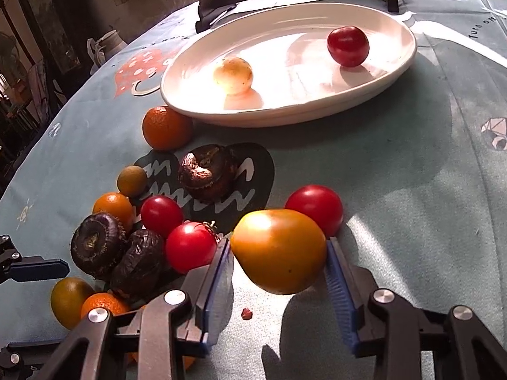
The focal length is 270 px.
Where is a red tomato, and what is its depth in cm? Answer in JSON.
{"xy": [317, 202], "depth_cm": 13.4}
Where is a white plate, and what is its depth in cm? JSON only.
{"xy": [297, 84], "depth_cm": 23.2}
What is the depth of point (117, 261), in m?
0.137
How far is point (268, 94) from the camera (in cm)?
23.2
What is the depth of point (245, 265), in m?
0.107
